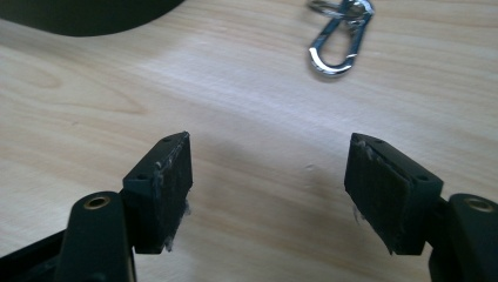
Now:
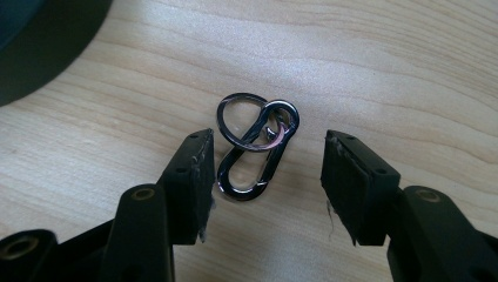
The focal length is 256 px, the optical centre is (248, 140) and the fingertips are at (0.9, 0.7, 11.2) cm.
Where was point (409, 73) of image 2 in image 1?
out of view
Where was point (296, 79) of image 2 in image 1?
out of view
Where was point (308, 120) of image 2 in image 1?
[383, 11]
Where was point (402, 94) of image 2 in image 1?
out of view
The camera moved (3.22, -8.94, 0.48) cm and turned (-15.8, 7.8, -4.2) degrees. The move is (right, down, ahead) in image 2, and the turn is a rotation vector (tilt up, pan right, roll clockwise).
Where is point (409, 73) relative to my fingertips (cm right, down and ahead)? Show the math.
Match in image 1: out of view, so can't triangulate
Depth ≈ 12.7 cm
Right of the camera = (x - centre x) * depth / focal length = (409 - 248) * 12.7 / 256 = 8.0 cm
Down from the camera = (y - centre y) * depth / focal length = (73 - 140) * 12.7 / 256 = -3.3 cm
From the fingertips = (right, down, depth) - fingertips = (8.0, -3.3, 12.7) - (0.9, 0.7, 11.2) = (7.1, -4.0, 1.5) cm
Would the fingertips close on that exact spot? no
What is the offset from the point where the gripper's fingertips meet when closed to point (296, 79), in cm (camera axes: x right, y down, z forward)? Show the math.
Match in image 1: out of view, so can't triangulate
Depth ≈ 11.9 cm
Right of the camera = (x - centre x) * depth / focal length = (296 - 248) * 11.9 / 256 = 2.2 cm
Down from the camera = (y - centre y) * depth / focal length = (79 - 140) * 11.9 / 256 = -2.8 cm
From the fingertips = (right, down, depth) - fingertips = (2.2, -2.8, 11.9) - (0.9, 0.7, 11.2) = (1.3, -3.5, 0.7) cm
Would the fingertips close on that exact spot? no
